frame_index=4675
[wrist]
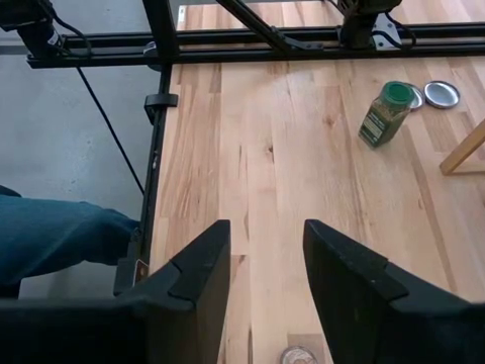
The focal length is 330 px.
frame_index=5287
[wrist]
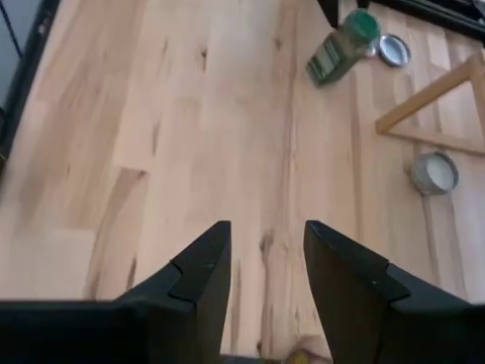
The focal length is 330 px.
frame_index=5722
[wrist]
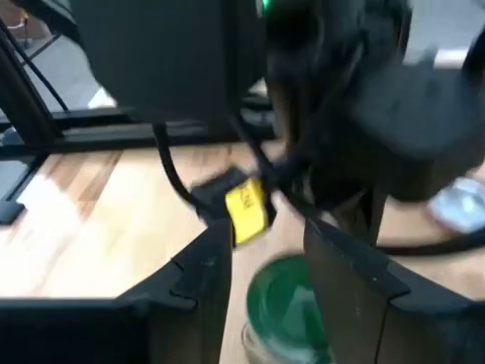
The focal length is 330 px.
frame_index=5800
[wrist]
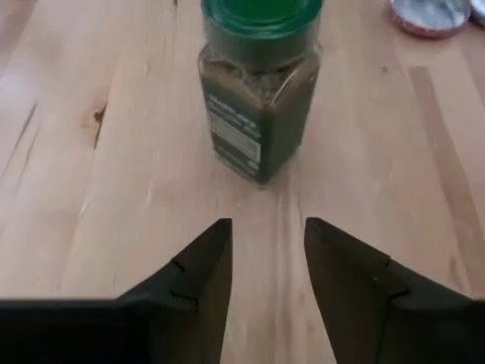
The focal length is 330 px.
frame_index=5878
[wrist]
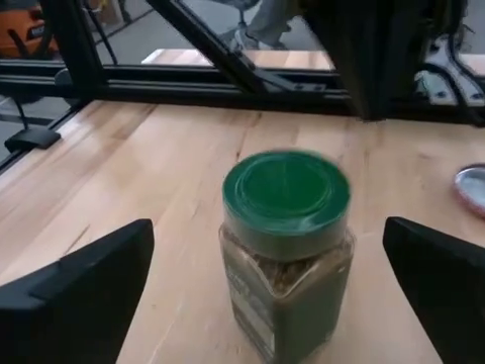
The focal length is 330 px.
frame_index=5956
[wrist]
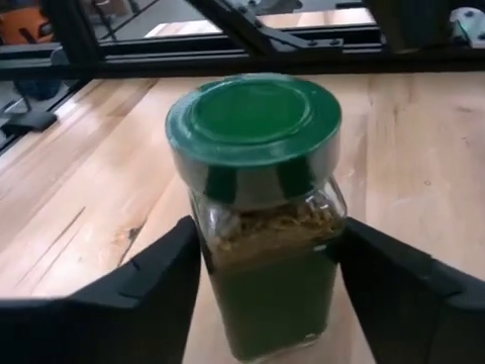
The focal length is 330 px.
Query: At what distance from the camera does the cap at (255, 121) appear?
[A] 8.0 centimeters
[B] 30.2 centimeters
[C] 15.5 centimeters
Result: [A] 8.0 centimeters
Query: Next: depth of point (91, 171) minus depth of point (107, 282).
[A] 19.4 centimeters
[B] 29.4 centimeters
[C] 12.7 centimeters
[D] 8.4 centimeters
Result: [A] 19.4 centimeters
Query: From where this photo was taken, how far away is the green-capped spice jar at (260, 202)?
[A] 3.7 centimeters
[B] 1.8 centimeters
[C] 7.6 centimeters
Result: [C] 7.6 centimeters
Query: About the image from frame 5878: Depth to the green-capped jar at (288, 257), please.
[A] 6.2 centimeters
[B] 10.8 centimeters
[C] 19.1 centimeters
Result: [B] 10.8 centimeters
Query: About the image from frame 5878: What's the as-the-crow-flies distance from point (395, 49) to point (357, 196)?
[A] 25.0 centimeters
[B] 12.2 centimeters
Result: [B] 12.2 centimeters
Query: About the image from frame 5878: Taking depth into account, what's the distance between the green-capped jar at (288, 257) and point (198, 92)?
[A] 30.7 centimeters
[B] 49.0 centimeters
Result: [A] 30.7 centimeters
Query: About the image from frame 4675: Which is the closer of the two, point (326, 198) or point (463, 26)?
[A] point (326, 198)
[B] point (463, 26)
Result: [A] point (326, 198)
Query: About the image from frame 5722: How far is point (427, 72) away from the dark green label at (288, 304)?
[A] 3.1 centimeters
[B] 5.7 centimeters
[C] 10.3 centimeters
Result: [C] 10.3 centimeters
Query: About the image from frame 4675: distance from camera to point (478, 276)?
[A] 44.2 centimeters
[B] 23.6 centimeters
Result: [A] 44.2 centimeters
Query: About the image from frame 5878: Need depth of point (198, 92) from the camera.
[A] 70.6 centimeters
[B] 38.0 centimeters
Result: [B] 38.0 centimeters
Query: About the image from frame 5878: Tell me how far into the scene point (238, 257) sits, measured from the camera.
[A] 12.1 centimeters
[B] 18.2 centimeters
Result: [A] 12.1 centimeters
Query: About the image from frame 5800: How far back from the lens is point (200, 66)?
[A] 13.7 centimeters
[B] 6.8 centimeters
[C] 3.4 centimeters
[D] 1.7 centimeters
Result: [A] 13.7 centimeters
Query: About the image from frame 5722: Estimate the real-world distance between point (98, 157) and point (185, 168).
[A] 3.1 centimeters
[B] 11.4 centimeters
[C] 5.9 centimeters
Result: [B] 11.4 centimeters
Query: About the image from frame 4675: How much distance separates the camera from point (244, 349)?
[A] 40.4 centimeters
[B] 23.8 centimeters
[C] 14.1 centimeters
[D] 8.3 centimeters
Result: [A] 40.4 centimeters
